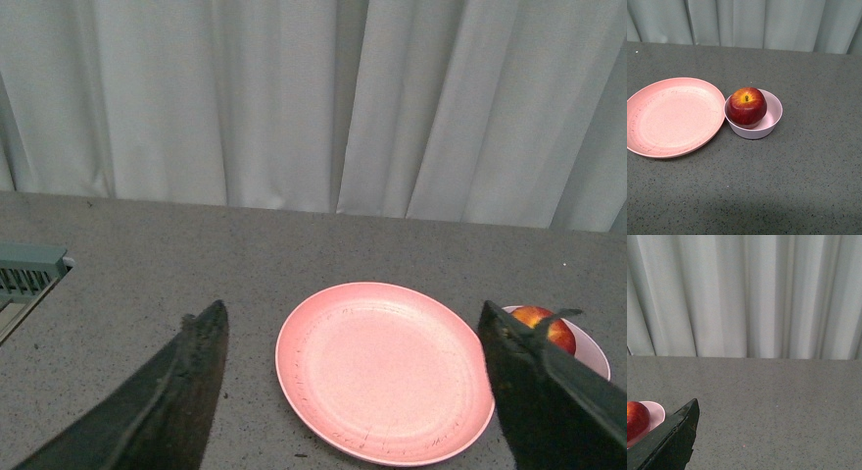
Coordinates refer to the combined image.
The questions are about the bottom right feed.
| the bowl at (655, 413) distance from fingertips (cm) | 42.4 |
